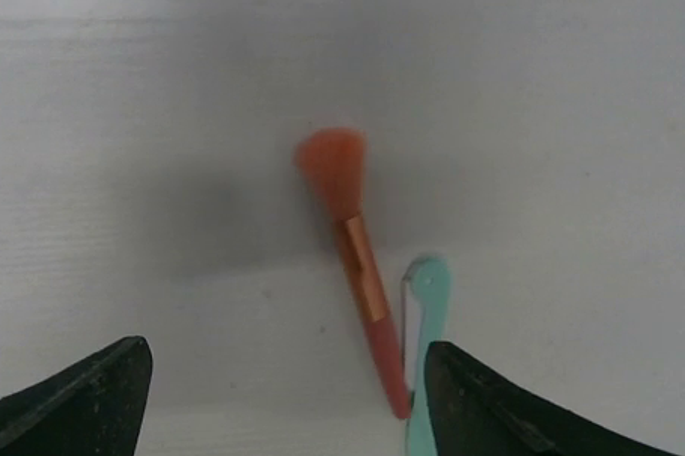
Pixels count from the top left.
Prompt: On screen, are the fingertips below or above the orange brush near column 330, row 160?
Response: below

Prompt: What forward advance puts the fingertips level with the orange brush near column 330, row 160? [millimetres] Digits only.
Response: 68

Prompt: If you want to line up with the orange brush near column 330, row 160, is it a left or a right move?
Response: right

